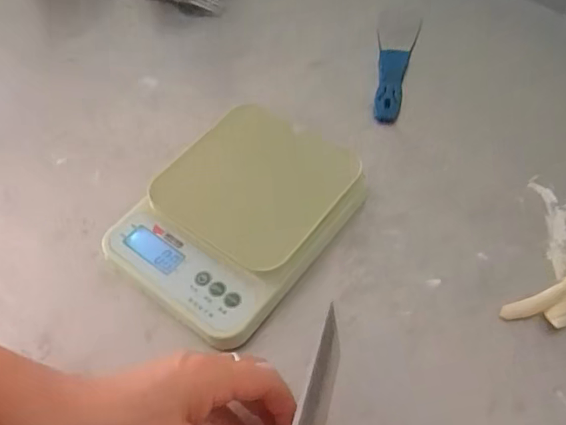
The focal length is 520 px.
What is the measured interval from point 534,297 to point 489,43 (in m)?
0.291

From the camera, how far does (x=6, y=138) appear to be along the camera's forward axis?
1.733 feet

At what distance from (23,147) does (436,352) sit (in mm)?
431

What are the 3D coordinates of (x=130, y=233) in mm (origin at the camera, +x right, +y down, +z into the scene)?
(-126, 17, 428)

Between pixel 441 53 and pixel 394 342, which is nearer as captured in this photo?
pixel 394 342

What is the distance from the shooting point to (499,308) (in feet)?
1.287

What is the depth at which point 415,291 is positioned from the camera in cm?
40.4

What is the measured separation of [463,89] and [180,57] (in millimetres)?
315

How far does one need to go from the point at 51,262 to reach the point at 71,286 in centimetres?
3.4

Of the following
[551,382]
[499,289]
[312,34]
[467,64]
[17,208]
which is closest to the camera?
[551,382]

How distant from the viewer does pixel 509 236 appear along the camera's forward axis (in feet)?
1.403

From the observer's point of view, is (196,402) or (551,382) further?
(551,382)

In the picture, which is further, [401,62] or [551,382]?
[401,62]

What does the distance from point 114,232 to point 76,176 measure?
3.98 inches

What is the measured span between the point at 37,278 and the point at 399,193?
32.1 centimetres

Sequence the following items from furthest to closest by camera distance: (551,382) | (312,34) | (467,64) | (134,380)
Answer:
(312,34)
(467,64)
(551,382)
(134,380)

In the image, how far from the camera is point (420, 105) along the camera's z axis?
52.2 cm

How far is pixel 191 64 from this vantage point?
23.13 inches

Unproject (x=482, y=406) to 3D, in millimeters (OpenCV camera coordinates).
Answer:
(138, 134, 359)

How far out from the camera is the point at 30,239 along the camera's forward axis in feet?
1.511

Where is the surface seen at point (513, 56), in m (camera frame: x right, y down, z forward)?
(0.242, -0.163, 0.544)

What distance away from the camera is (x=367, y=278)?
0.413 m

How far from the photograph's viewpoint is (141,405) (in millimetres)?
267
